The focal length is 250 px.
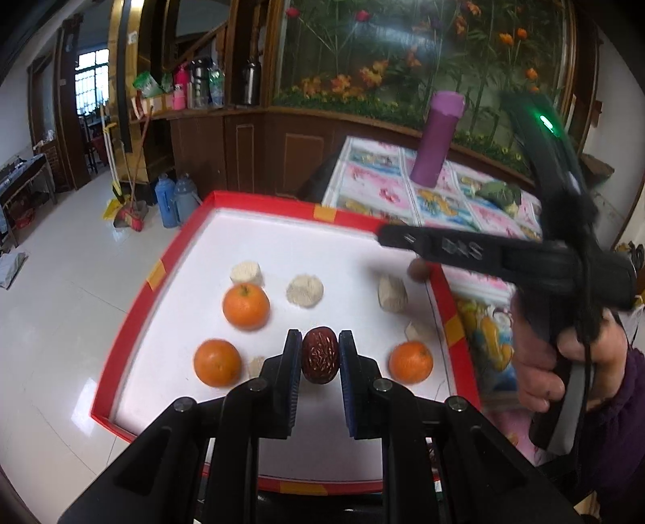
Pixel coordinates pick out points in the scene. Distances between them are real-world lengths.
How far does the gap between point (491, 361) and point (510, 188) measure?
1.675 feet

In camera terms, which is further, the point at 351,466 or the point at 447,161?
the point at 447,161

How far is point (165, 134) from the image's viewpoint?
4.751ft

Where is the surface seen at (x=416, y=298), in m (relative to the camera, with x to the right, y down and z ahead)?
(0.097, 0.026, 0.237)

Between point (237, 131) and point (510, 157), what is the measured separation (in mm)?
1666

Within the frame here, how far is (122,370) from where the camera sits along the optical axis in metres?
0.125

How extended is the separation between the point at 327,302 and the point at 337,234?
4.01 inches

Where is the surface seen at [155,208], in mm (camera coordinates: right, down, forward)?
(-1326, -521, 1639)

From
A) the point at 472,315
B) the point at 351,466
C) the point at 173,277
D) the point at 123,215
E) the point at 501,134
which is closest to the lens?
the point at 351,466

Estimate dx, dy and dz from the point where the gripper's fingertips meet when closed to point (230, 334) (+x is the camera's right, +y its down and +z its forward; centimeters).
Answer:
(-6.7, 1.2, 4.4)

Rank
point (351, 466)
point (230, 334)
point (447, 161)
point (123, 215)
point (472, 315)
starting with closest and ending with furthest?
point (351, 466)
point (230, 334)
point (472, 315)
point (447, 161)
point (123, 215)

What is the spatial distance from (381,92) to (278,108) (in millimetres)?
590

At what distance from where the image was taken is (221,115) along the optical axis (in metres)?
1.085

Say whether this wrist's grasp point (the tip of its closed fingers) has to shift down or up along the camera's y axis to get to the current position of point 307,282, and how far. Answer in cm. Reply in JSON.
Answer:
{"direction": "up", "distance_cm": 2.7}

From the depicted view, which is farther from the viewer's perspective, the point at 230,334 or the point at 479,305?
the point at 479,305

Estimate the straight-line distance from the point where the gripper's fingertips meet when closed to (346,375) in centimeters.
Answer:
4.2

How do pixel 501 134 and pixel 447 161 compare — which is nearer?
pixel 447 161

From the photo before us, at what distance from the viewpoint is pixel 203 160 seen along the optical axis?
1.295m

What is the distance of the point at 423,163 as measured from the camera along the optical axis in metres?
0.455

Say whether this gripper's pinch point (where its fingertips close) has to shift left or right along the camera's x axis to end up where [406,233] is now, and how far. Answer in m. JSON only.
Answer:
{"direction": "right", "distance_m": 0.057}

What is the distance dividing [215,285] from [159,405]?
0.112 metres

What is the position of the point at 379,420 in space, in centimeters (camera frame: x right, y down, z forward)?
(1.9, 4.7, 6.8)

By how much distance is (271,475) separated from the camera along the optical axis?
0.368 ft

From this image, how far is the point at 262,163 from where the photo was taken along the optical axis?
1.422 metres

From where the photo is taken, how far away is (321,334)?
121 mm

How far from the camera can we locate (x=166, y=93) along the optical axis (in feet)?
3.687

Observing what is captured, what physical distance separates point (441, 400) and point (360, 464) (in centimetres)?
8.5
